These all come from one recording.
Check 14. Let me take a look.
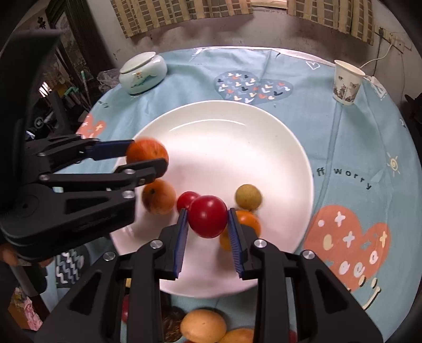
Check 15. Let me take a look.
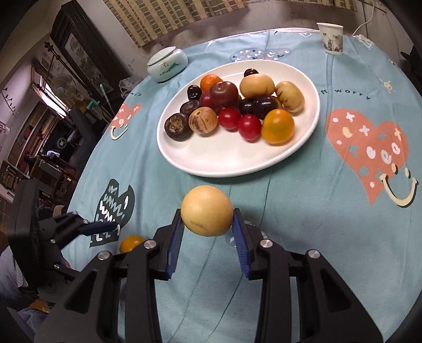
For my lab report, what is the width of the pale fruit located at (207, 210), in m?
0.036 metres
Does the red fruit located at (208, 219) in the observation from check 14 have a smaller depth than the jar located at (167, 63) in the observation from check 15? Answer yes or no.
yes
